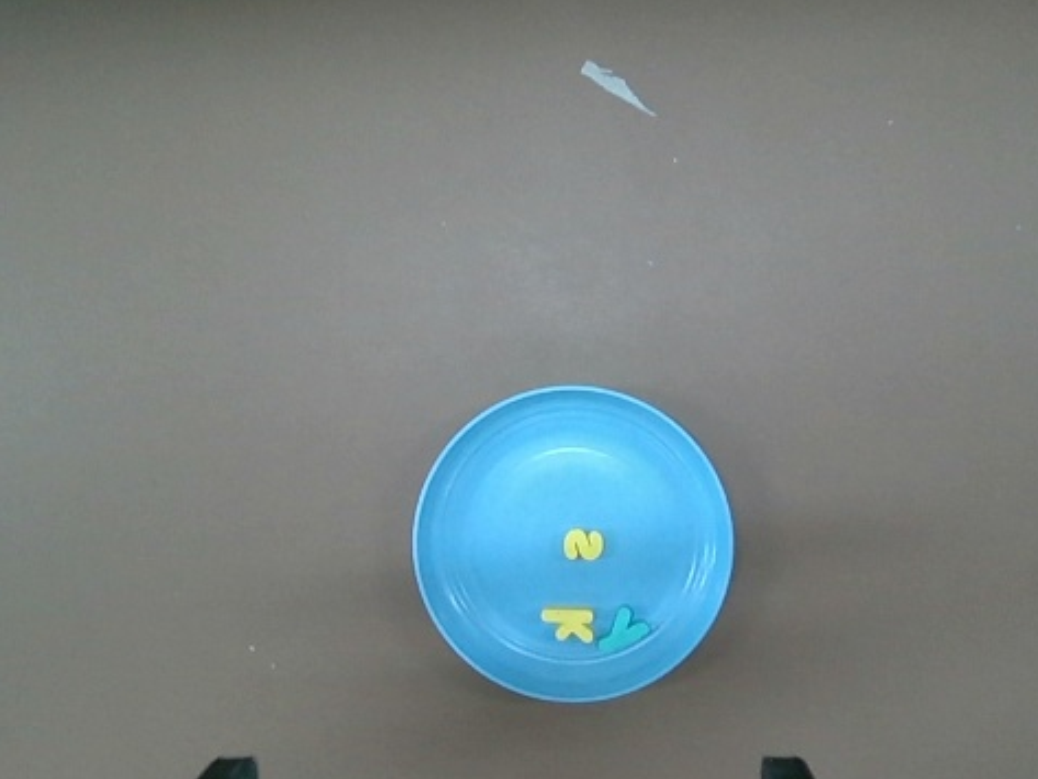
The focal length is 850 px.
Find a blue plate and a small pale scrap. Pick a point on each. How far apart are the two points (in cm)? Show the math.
Blue plate: pixel (571, 523), depth ≈ 54.2 cm
Small pale scrap: pixel (615, 84), depth ≈ 53.1 cm
Offset across the image ≈ 27.7 cm
Depth offset = 54.2 − 53.1 = 1.1 cm
Total distance = √(offset across the image² + depth offset²) = √(27.7² + 1.1²) = 27.7 cm
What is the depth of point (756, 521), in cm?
54.6
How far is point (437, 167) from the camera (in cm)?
53.6
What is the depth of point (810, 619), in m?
0.55
